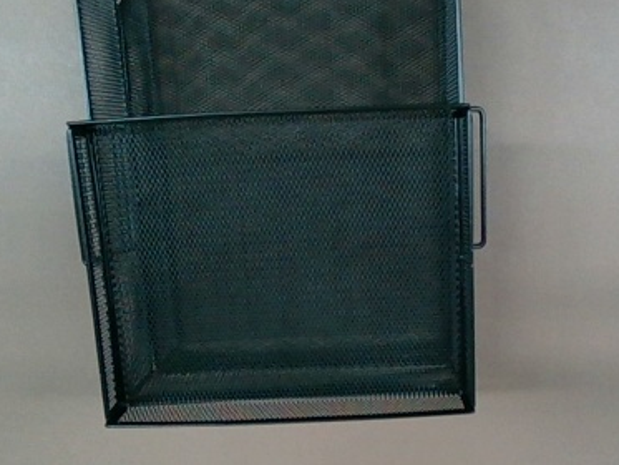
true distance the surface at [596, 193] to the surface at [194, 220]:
342 millimetres
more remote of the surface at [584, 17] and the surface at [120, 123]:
The surface at [584, 17]
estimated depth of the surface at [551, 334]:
550 millimetres
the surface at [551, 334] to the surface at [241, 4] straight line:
386 millimetres
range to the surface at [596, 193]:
531 millimetres
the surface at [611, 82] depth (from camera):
519 millimetres
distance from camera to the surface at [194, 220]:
552 millimetres
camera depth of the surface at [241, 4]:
536 millimetres
